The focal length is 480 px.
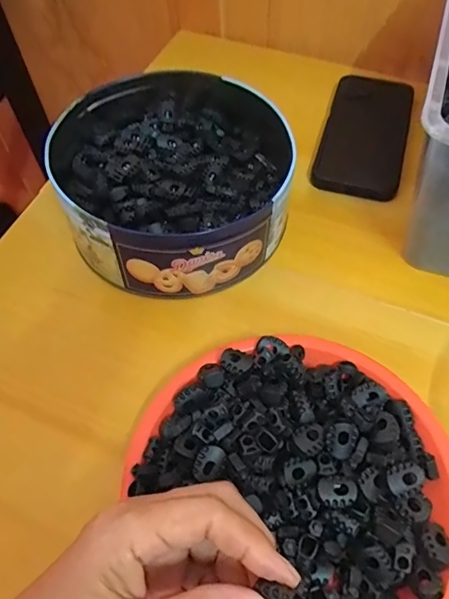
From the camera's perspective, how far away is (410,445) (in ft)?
0.956

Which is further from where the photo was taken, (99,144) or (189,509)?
(99,144)

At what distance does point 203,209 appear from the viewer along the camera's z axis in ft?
1.248

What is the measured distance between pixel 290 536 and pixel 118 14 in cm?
73.5

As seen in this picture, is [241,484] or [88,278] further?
[88,278]

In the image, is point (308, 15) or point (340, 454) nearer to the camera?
point (340, 454)

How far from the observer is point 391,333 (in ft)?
1.216

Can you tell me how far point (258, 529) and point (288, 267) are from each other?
23.0cm

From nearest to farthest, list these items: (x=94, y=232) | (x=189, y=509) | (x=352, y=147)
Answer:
(x=189, y=509)
(x=94, y=232)
(x=352, y=147)

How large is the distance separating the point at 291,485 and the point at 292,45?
492mm

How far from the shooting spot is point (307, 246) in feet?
1.366

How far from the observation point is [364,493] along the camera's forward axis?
268mm

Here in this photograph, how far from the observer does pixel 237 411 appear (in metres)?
0.289

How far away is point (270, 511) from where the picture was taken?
0.899 ft

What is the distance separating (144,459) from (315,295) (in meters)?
0.189

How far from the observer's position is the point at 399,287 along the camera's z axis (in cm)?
40.1

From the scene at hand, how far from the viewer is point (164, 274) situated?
1.160ft

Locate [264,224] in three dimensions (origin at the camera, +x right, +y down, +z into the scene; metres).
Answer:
(0.029, -0.054, 0.347)

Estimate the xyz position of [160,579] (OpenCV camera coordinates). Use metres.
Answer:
(-0.031, 0.137, 0.234)

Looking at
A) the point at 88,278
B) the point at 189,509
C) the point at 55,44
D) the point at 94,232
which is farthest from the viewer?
the point at 55,44

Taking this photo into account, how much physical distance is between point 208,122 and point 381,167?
0.170 m

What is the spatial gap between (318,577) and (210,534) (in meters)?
0.103

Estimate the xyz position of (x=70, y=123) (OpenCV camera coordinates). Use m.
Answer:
(-0.127, -0.145, 0.397)
